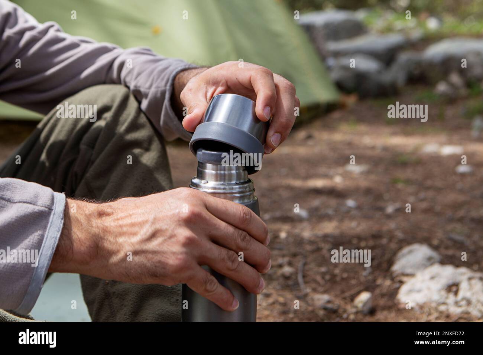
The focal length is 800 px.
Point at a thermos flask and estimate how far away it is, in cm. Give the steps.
Position in the image: (226, 184)
Edge pixels: (216, 319), (232, 93)
Size in pixels = √((232 - 216)² + (319 - 93)²) = 227 px
Actual size ≈ 24.4 cm
Depth = focal length · actual size / size in pixels = 800 · 24.4 / 227 = 86.0 cm
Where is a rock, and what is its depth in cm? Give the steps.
Position in the image: (370, 46)
Edge pixels: (326, 48), (408, 43)
Size in pixels = √((408 - 326)² + (48 - 43)²) = 82 px
Actual size ≈ 39.7 cm
Depth = focal length · actual size / size in pixels = 800 · 39.7 / 82 = 387.3 cm
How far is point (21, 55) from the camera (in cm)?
119.3
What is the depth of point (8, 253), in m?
0.789
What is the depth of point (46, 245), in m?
0.799
